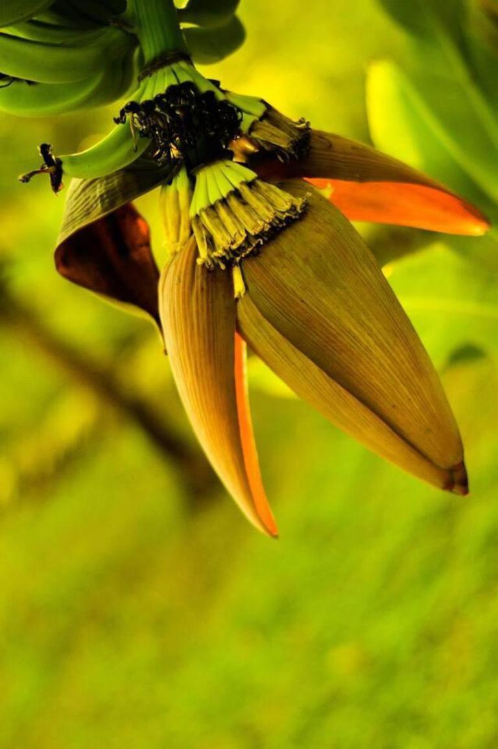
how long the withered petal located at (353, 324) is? 8.9 inches.
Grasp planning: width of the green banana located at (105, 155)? 1.0 inches.
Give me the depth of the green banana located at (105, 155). 33.0 inches.
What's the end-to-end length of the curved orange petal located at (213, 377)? 8.2 inches.
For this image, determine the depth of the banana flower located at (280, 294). 30.2 inches.
